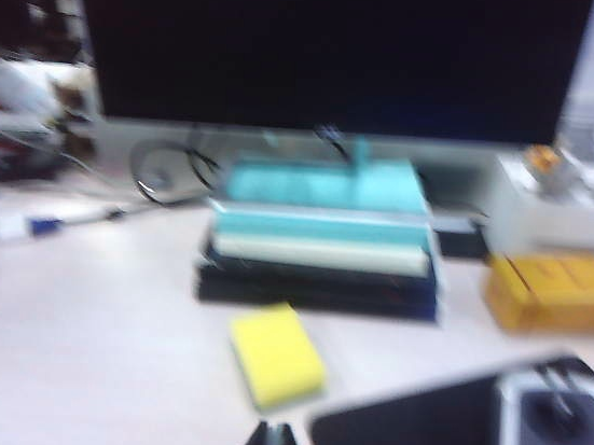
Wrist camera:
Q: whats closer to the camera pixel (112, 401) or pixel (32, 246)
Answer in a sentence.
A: Pixel (112, 401) is in front.
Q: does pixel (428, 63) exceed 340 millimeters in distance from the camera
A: yes
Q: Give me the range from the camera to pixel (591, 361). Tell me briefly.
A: About 526 millimeters.
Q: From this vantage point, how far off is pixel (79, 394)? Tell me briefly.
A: 479 millimeters from the camera.
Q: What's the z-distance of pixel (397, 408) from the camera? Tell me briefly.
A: 467 millimeters, roughly.
